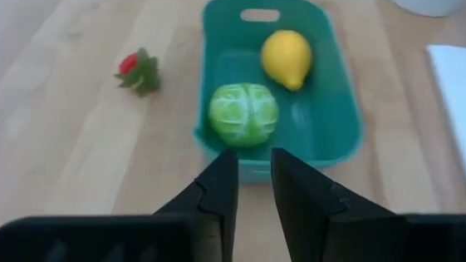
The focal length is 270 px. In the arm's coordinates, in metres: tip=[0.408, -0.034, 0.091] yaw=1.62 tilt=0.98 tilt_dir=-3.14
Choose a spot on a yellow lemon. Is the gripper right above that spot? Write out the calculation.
Yellow lemon: at (286, 49)
Going straight down, the gripper lands at: (238, 224)
Error right in the picture: about 0.038 m
Error up in the picture: about 0.128 m
Picture right, in the arm's axes = (cos(yaw), sin(yaw)) = (cos(1.62), sin(1.62)) = (-0.049, 0.999)
Picture up, in the arm's axes = (-sin(yaw), cos(yaw)) = (-0.999, -0.049)
Move = error right * picture right + error up * picture up = 0.038 * (-0.049, 0.999) + 0.128 * (-0.999, -0.049) = (-0.130, 0.032) m
New position = tip + move = (0.408, -0.034) + (-0.130, 0.032) = (0.278, -0.002) m
Distance to move = sqrt((-0.130)^2 + 0.032^2) = 0.134 m
Lined up (within 0.02 m)? 0.134 >= 0.02, so no
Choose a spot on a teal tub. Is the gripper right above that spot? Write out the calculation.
Teal tub: at (317, 132)
Going straight down, the gripper lands at: (238, 224)
Error right in the picture: about 0.066 m
Error up in the picture: about 0.071 m
Picture right, in the arm's axes = (cos(yaw), sin(yaw)) = (cos(1.62), sin(1.62)) = (-0.049, 0.999)
Picture up, in the arm's axes = (-sin(yaw), cos(yaw)) = (-0.999, -0.049)
Move = error right * picture right + error up * picture up = 0.066 * (-0.049, 0.999) + 0.071 * (-0.999, -0.049) = (-0.074, 0.062) m
New position = tip + move = (0.408, -0.034) + (-0.074, 0.062) = (0.334, 0.028) m
Distance to move = sqrt((-0.074)^2 + 0.062^2) = 0.097 m
Lined up (within 0.02 m)? 0.097 >= 0.02, so no
